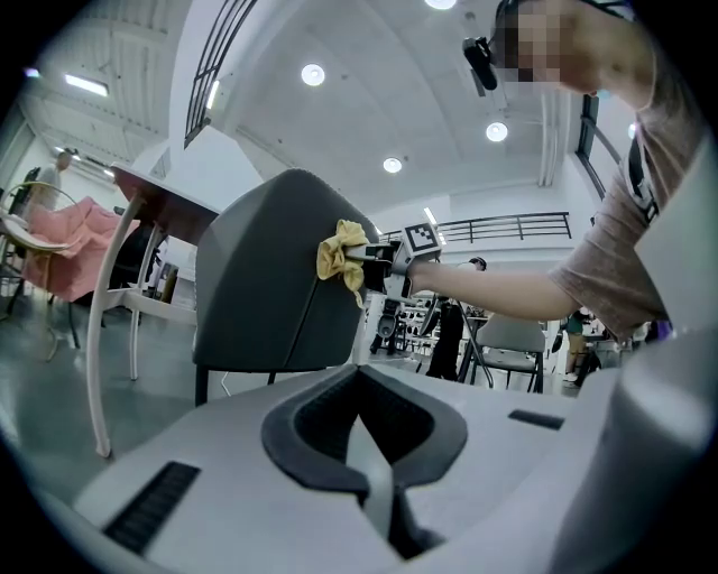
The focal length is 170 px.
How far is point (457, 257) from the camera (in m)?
3.922
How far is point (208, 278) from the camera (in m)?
0.229
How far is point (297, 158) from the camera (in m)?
5.616
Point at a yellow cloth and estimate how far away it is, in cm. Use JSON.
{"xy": [332, 264], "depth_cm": 31.7}
